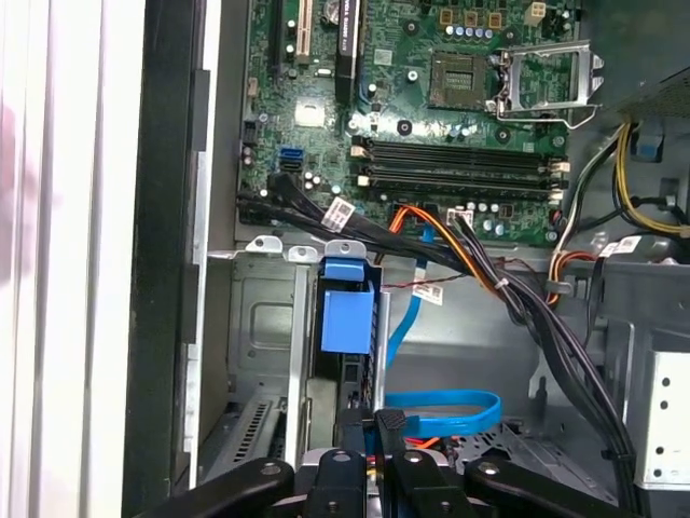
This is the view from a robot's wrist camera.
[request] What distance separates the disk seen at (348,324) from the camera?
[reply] 0.19 metres.
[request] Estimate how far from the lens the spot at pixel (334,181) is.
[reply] 0.32 metres.
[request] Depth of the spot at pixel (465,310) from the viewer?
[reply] 0.35 metres.
